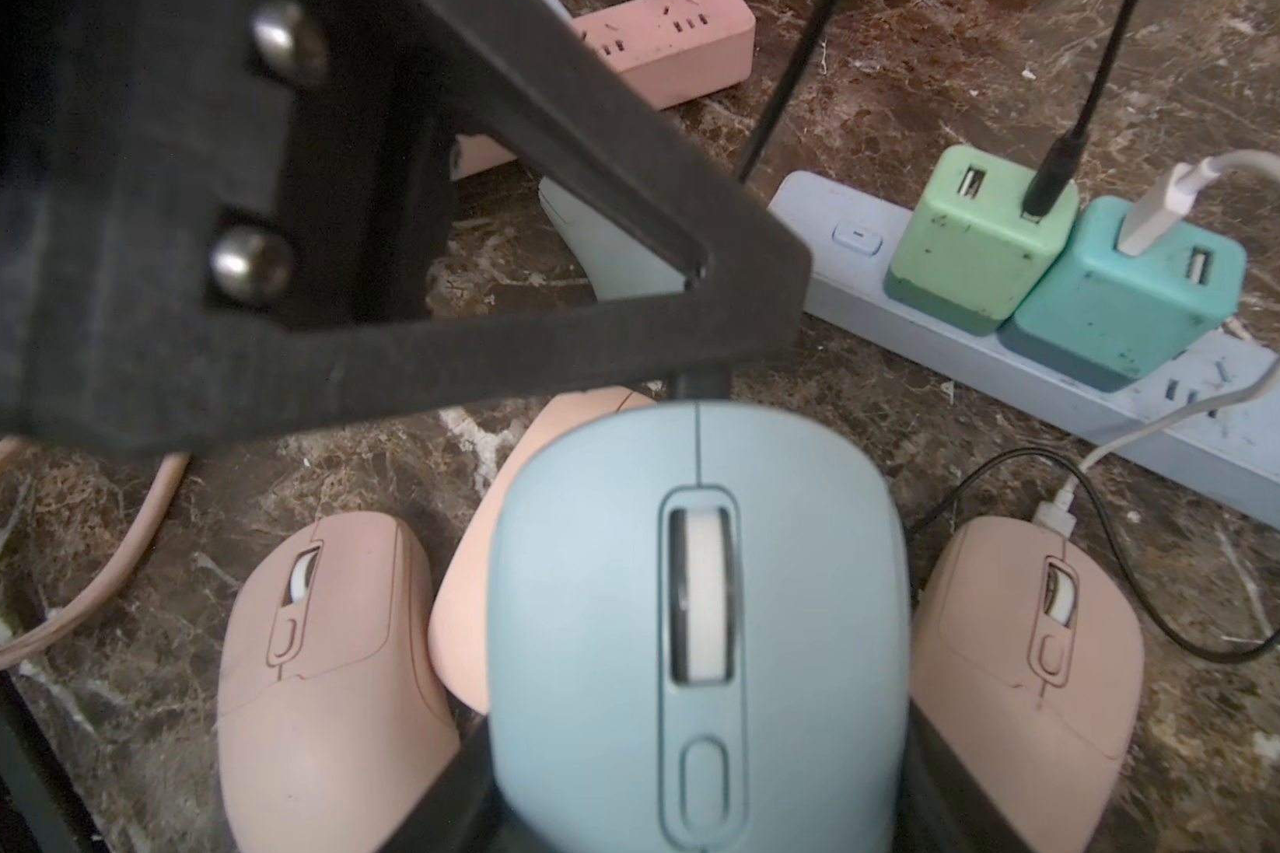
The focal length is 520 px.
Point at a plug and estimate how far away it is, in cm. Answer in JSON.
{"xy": [976, 250], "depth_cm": 15.4}
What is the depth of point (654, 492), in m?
0.066
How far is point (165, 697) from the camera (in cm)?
18.4
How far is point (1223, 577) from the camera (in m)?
0.177
